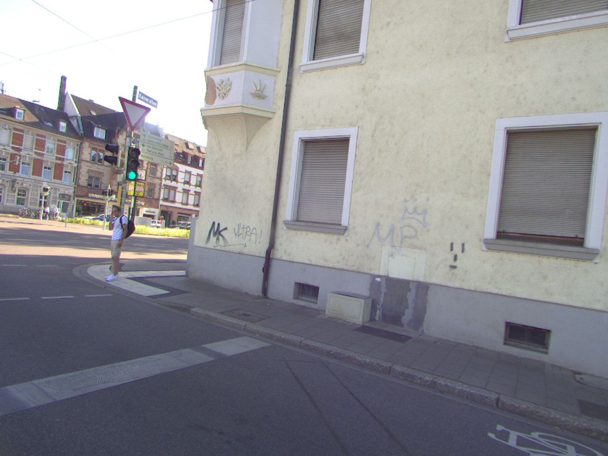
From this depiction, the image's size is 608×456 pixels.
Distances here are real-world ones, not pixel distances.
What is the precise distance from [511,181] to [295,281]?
4407 mm

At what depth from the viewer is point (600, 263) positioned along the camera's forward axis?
205 inches

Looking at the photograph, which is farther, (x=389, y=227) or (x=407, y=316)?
(x=389, y=227)

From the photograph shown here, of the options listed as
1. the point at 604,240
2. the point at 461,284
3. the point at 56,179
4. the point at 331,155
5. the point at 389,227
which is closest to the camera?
the point at 604,240

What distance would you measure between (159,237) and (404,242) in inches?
1104

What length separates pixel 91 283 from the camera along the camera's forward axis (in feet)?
27.4

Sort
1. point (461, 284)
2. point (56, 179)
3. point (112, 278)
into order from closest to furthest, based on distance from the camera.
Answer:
point (461, 284) < point (112, 278) < point (56, 179)

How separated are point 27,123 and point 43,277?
173 feet

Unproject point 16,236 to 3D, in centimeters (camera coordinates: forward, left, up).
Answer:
(1689, 1269, -37)

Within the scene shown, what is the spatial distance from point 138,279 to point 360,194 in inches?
228

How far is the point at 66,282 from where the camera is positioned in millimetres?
8099

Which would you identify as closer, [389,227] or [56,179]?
[389,227]

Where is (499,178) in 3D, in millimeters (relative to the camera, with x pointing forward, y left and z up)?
(6021, -3170, 772)

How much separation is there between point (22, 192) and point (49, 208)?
3.49m

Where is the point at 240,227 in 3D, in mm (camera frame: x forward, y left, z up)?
(8963, 1508, 23)

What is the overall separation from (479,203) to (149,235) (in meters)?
30.1

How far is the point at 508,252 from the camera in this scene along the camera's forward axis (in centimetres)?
583

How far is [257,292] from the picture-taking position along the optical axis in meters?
8.43

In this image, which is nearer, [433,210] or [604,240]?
[604,240]

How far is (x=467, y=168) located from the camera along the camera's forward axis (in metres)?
6.30

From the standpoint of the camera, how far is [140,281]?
915 centimetres

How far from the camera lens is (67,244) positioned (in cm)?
1631

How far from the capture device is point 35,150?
50391mm
